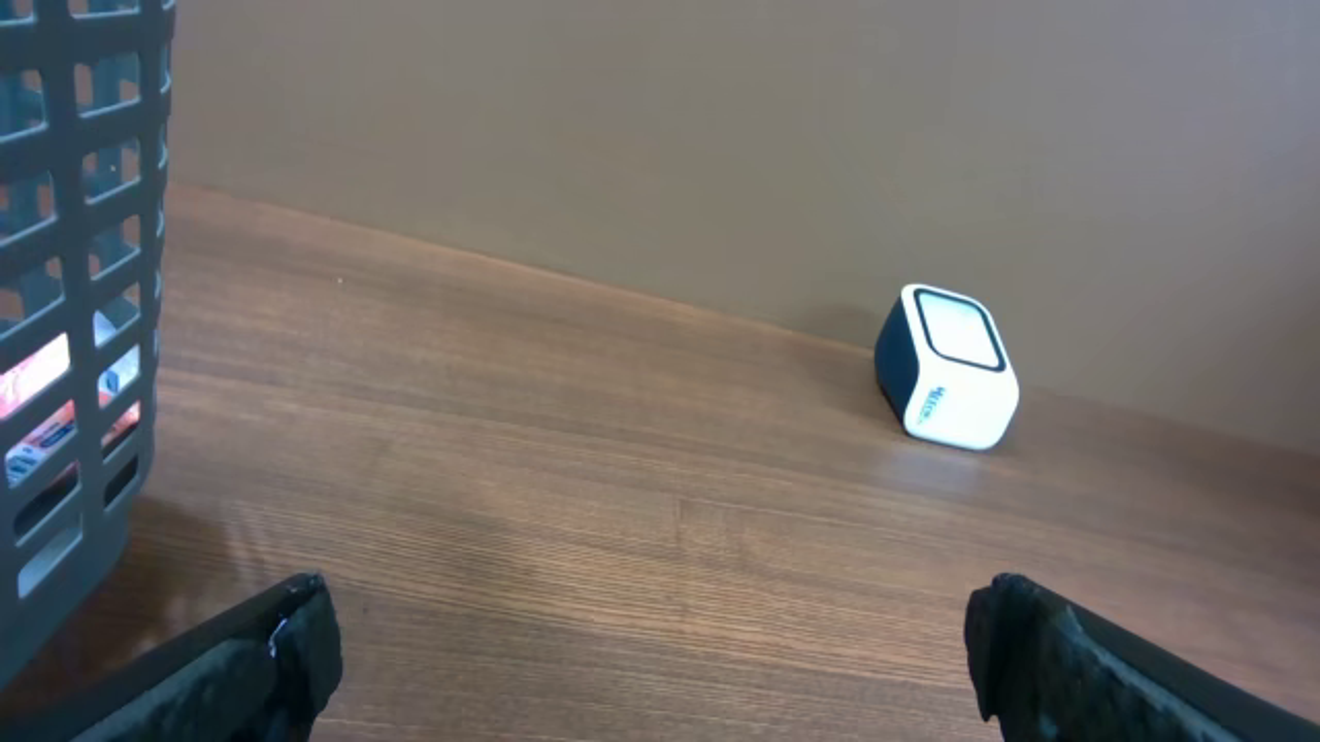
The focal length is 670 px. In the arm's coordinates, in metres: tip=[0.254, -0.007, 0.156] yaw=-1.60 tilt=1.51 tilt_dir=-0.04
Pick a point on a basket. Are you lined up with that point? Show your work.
Basket: at (75, 310)
Going straight down, the gripper lands: below the picture
Error right in the picture ≈ -0.153 m
Error up in the picture ≈ 0.098 m
Picture right, in the arm's axes = (cos(yaw), sin(yaw)) = (cos(-1.60), sin(-1.60)) = (-0.029, -1.000)
Picture up, in the arm's axes = (-sin(yaw), cos(yaw)) = (1.000, -0.029)
Move = error right * picture right + error up * picture up = -0.153 * (-0.029, -1.000) + 0.098 * (1.000, -0.029) = (0.102, 0.150) m
Target = tip + move = (0.254, -0.007) + (0.102, 0.150) = (0.356, 0.143) m
Distance to move = sqrt(0.102^2 + 0.150^2) = 0.181 m
Lined up (within 0.02 m)? 0.181 >= 0.02, so no
